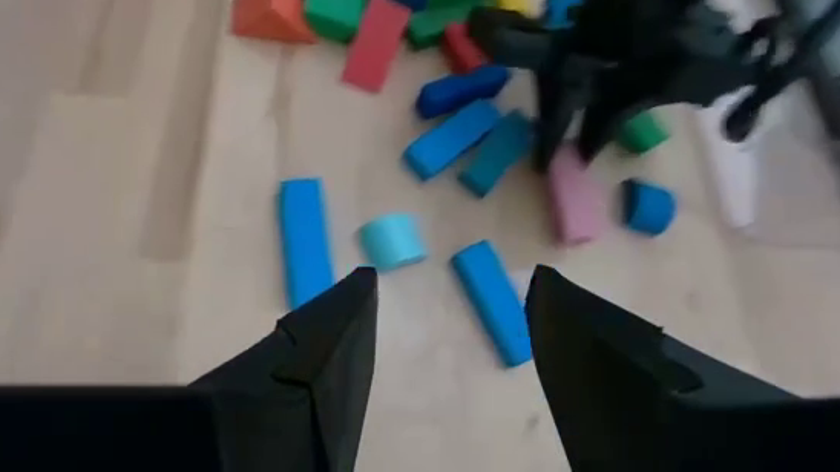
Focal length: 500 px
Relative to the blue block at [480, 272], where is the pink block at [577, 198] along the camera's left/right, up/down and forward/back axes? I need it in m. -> 0.073 m right, 0.045 m up, 0.043 m forward
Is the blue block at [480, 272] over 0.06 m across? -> No
